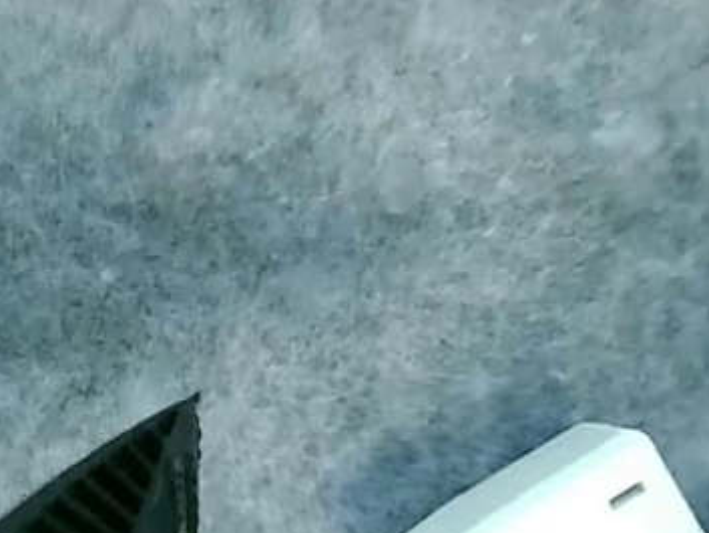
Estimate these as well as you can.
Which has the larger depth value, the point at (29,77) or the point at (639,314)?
point at (29,77)

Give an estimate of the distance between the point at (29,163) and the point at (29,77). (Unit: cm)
2.1

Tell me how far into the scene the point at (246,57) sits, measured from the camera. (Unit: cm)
20.4

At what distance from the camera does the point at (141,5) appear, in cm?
20.9

